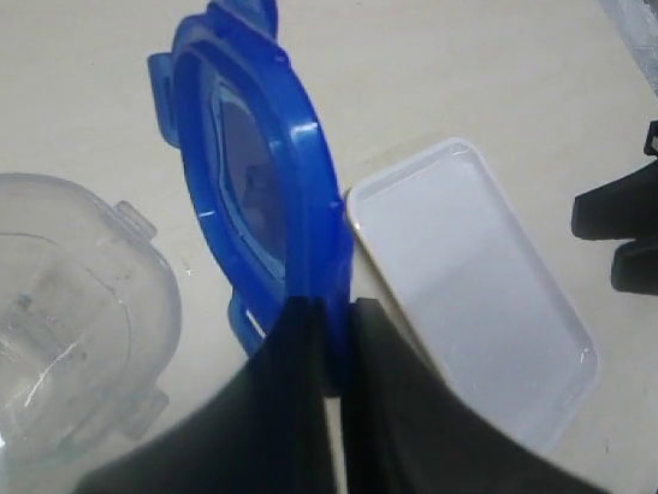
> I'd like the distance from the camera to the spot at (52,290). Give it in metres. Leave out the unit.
0.336
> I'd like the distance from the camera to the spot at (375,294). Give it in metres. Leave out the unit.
0.458
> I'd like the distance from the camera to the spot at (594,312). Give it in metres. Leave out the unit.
0.598
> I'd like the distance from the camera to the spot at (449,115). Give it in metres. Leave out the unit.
0.594
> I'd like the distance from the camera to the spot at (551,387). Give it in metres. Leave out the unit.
0.522
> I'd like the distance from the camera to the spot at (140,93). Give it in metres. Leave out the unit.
0.414
